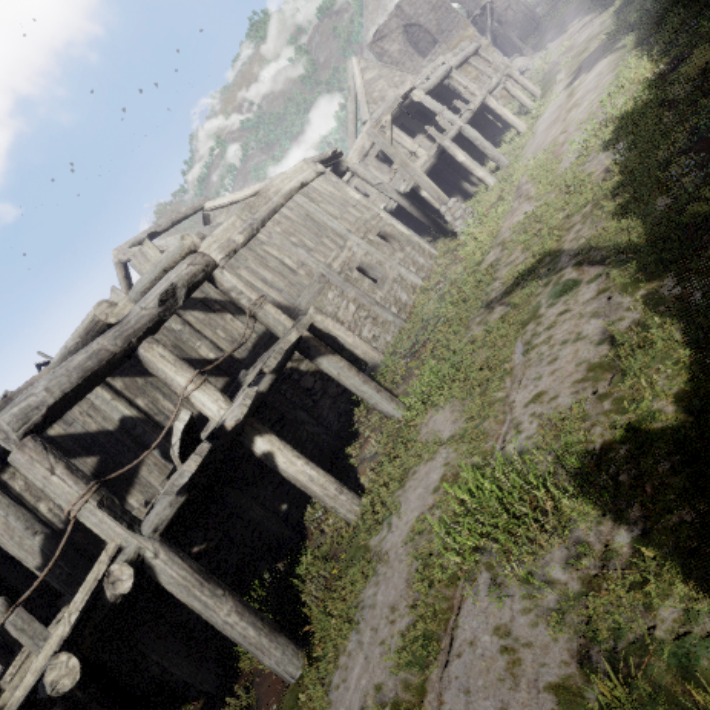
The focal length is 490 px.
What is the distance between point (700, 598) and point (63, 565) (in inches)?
302

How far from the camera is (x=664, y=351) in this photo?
4.93 meters

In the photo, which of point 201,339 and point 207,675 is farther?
point 201,339

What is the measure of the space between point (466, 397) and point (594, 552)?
366 centimetres

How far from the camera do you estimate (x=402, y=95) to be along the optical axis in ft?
70.2

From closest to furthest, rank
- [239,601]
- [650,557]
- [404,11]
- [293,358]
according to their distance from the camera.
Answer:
[650,557] < [239,601] < [293,358] < [404,11]

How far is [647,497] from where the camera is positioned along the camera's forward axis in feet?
12.8

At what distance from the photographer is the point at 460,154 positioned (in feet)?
64.3

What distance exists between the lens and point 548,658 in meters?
3.56

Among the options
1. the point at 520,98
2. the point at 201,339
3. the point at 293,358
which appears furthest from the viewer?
the point at 520,98

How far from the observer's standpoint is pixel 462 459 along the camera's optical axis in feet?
20.4

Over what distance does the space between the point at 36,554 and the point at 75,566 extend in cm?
60

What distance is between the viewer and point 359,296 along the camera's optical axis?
14.4 meters

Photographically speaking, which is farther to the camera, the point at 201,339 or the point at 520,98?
the point at 520,98

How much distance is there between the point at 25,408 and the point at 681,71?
1322cm

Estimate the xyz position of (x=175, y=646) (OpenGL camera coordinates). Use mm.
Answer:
(-2695, -4333, -7257)

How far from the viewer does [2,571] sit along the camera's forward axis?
9.04 m

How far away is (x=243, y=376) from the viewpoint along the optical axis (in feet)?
29.9

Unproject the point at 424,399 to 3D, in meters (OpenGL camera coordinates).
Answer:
(1.17, -0.76, -8.68)

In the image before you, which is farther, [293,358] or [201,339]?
[293,358]

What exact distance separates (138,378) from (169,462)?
1.84 metres

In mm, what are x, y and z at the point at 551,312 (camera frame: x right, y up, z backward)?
(2793, 629, -7269)

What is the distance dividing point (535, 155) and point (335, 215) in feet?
21.6
